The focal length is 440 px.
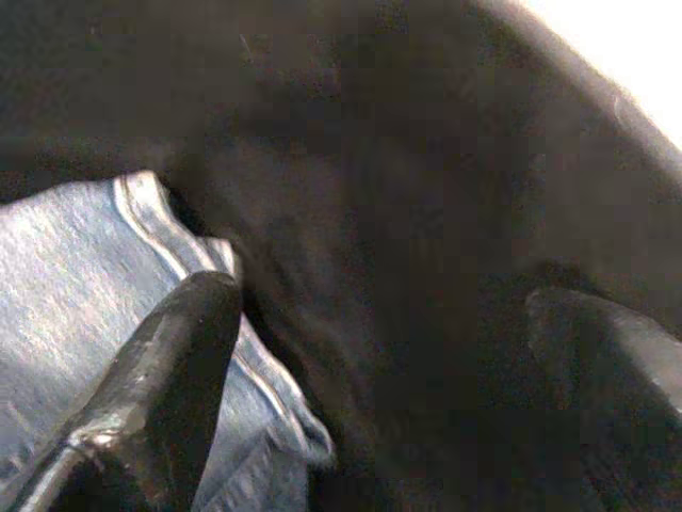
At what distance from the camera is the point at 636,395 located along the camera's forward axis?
0.064 m

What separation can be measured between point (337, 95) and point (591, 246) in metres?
0.070

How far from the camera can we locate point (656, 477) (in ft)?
0.198

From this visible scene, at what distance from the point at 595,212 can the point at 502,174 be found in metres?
0.021

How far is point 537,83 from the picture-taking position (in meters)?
0.086

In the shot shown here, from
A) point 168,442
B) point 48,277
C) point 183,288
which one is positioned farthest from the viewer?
point 48,277

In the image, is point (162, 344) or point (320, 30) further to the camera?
point (320, 30)

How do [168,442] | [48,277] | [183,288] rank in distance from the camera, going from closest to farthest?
[168,442] < [183,288] < [48,277]

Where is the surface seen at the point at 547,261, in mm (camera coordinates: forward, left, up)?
(97, -45, -1)

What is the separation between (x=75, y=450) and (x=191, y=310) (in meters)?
0.027

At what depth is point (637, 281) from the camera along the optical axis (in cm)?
9.0

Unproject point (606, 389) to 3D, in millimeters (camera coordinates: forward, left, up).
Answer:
(71, -43, -22)

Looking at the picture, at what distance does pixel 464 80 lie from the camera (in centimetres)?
9.1

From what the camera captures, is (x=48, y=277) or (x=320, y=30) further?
(x=48, y=277)

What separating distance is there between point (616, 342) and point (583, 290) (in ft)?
0.090

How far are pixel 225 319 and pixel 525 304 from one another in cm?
6.6

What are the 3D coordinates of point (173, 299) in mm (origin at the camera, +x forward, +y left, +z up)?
(78, 31, -8)

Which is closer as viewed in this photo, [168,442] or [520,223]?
[168,442]

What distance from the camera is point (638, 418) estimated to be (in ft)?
0.207

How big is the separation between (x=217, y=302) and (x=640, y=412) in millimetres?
71

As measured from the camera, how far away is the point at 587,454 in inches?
2.96

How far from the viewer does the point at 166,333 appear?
0.068 metres

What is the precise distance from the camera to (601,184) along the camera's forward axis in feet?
0.290
